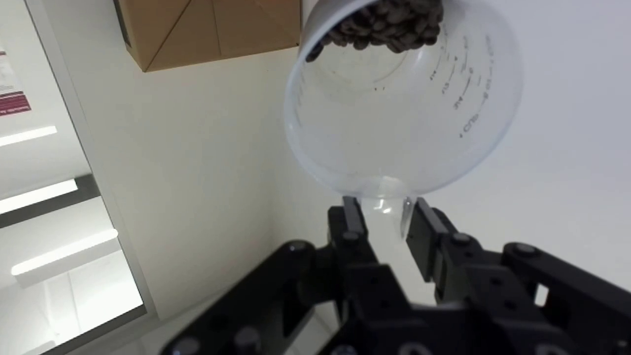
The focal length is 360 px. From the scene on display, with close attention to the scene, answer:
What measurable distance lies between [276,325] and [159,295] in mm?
1364

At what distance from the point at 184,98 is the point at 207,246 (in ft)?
1.883

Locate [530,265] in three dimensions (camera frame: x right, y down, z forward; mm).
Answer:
(68, 27, 114)

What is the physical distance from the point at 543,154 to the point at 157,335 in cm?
140.0

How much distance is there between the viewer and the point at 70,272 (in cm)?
150.5

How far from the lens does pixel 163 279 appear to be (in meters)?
1.255

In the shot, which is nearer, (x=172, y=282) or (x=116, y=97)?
(x=116, y=97)

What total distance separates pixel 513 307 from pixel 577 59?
1.337ft

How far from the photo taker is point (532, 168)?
1.521 ft

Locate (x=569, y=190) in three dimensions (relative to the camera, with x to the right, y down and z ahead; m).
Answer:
(0.311, 0.015, 0.443)

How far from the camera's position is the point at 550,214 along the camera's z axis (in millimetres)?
470

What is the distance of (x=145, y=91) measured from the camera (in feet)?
2.760

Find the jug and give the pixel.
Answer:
(394,124)

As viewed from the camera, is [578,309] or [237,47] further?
[237,47]

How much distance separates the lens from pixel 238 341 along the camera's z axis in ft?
0.269

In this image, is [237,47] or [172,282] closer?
[237,47]

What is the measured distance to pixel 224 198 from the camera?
3.831 feet

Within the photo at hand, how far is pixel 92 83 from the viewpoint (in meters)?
0.775
